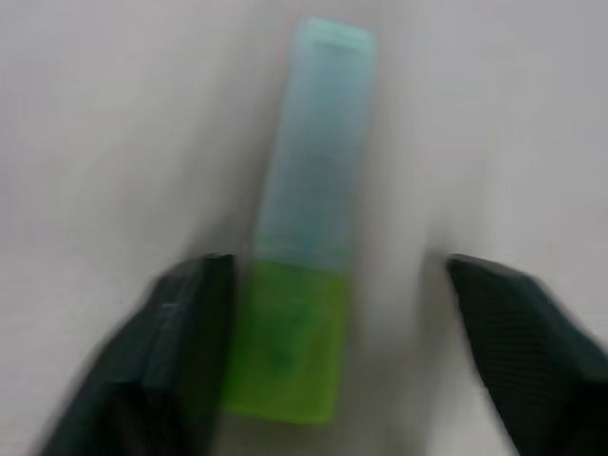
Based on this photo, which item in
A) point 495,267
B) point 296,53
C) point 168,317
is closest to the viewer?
point 168,317

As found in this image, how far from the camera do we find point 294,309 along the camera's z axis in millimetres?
86

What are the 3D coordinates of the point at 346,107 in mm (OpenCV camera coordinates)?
(14, -35, 110)

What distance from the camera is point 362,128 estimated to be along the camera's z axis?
0.112m

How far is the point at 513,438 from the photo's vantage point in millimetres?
73

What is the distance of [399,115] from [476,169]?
0.099 ft

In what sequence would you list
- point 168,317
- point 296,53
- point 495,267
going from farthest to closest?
point 296,53
point 495,267
point 168,317

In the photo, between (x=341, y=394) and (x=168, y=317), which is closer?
(x=168, y=317)

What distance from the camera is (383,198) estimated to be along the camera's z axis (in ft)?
0.358

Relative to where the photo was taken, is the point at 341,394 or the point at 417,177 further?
the point at 417,177

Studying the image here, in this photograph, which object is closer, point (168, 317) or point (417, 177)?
point (168, 317)

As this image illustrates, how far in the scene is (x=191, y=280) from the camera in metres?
0.072

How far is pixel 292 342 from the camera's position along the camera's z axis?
0.275 ft

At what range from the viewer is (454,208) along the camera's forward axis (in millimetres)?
114

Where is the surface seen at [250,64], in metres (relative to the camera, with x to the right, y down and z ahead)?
(-0.015, -0.051, 0.115)

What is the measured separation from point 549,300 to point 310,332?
48mm

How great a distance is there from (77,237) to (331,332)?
0.067m

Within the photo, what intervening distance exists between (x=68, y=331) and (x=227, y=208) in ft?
0.158

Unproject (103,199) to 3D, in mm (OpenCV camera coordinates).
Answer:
(-51, -8, 97)

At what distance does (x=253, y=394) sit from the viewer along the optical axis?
0.264 ft

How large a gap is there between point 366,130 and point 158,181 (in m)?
0.062

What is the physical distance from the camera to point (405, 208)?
0.110 m

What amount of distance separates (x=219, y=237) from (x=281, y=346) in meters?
0.032
